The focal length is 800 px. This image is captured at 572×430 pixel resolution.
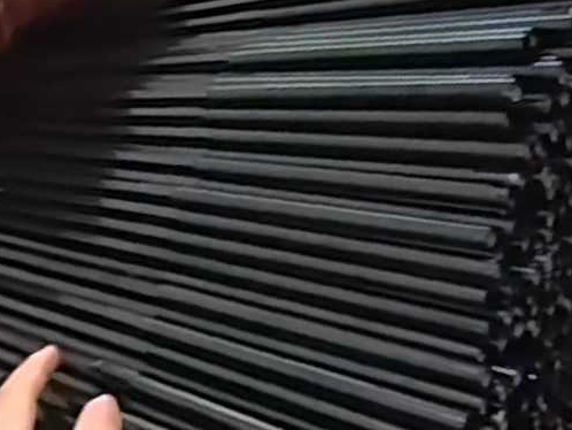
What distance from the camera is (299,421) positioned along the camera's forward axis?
0.420m

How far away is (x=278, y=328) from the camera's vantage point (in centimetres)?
45.4

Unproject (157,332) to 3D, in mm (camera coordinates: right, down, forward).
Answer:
(-71, 67, 479)

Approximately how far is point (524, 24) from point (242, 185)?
0.189 metres

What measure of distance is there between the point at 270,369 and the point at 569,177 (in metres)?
0.193

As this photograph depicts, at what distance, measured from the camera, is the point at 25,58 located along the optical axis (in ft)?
2.192

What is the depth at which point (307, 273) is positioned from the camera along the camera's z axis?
18.04 inches

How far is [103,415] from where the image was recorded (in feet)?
1.328

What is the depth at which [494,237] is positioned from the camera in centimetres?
37.5

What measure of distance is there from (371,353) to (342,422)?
1.47 inches

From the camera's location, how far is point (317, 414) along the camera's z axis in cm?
41.8

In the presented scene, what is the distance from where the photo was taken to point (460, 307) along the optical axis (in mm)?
393

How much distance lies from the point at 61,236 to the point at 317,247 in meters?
0.186

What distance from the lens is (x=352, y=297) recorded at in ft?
1.439

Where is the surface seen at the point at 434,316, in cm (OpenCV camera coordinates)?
(7.6, 5.2, 40.3)

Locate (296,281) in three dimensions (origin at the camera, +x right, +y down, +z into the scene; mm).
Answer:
(7, 37, 459)
